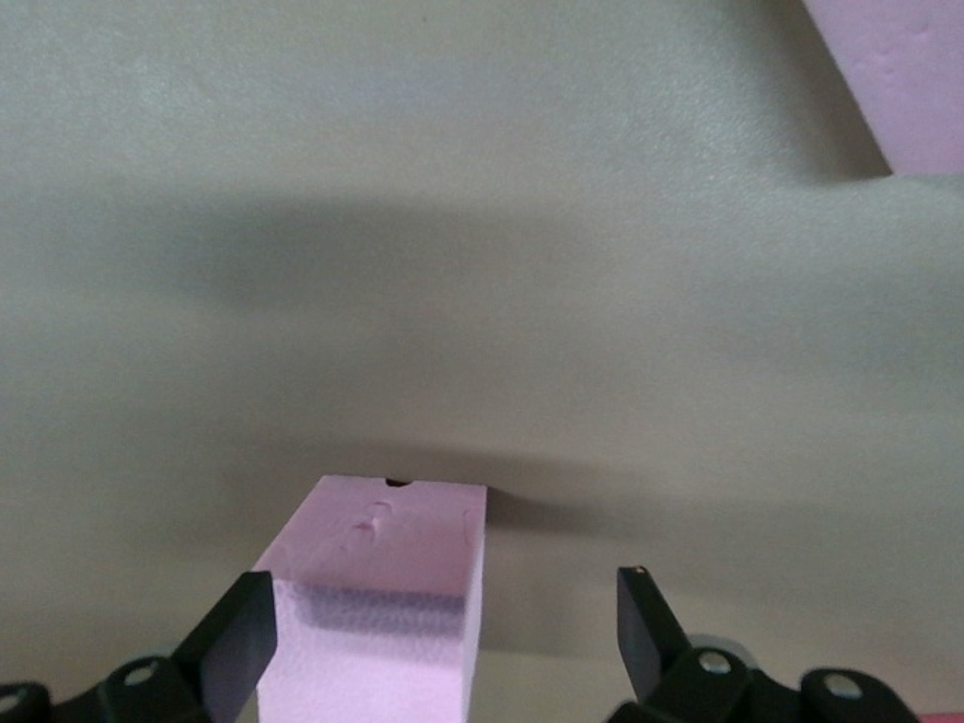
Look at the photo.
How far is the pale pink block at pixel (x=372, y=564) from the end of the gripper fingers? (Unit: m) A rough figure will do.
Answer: 0.02 meters
